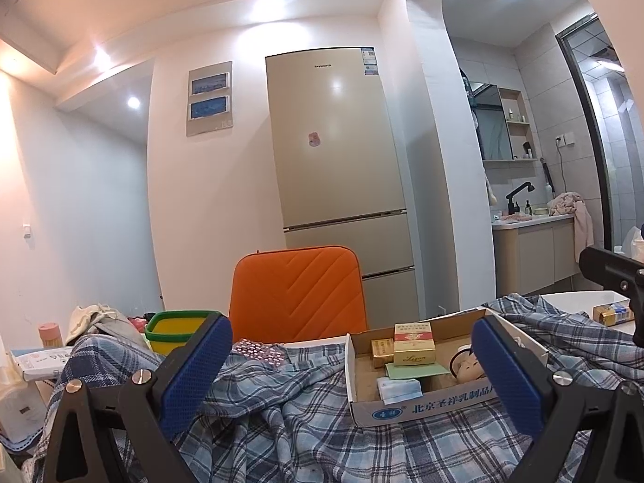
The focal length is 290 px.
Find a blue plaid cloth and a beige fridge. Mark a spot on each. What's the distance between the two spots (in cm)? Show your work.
Blue plaid cloth: pixel (252, 460), depth ≈ 20.1 cm
Beige fridge: pixel (331, 133), depth ≈ 115.4 cm
Gap across the image ≈ 64.2 cm
Depth gap = 115.4 − 20.1 = 95.3 cm
Total distance = √(gap across the image² + depth gap²) = √(64.2² + 95.3²) = 114.9 cm
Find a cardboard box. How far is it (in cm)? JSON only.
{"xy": [442, 393], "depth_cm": 25.3}
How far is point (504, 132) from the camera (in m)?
1.803
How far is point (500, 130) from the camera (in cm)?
180.0
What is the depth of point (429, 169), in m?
1.477
